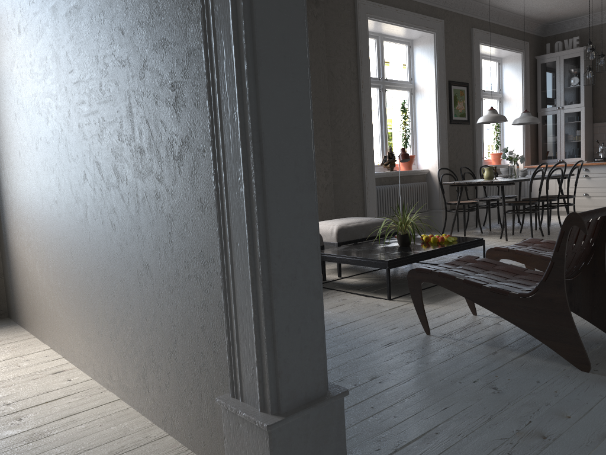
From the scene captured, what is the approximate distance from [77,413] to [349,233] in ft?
9.68

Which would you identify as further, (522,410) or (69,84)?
(69,84)

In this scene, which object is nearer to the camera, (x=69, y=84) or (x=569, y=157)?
(x=69, y=84)

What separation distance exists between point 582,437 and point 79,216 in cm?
227

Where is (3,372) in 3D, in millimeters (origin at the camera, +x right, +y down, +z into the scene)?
(-1688, 762, 2750)

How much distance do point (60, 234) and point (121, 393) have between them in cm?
93

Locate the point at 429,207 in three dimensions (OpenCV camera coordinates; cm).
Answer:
(152, -29, 766)

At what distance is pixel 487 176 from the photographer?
679 cm

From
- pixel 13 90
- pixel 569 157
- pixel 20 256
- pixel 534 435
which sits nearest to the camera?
pixel 534 435

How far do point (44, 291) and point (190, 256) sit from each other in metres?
1.87

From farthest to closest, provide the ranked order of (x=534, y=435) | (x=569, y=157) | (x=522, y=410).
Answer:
(x=569, y=157) > (x=522, y=410) > (x=534, y=435)

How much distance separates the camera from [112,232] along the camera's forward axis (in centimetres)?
217

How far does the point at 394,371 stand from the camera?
2.47 meters

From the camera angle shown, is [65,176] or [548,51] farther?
[548,51]

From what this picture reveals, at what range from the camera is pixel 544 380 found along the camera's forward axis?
7.50 ft

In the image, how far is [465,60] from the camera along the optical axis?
783cm

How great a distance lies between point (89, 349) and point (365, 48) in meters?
4.95

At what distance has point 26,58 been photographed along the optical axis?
281cm

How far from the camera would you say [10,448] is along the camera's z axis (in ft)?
6.38

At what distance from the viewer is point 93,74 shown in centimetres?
213

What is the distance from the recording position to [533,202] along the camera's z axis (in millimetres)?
6312

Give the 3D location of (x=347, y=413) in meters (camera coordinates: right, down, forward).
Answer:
(0.08, 0.73, 2.07)

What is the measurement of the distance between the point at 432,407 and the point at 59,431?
147 cm
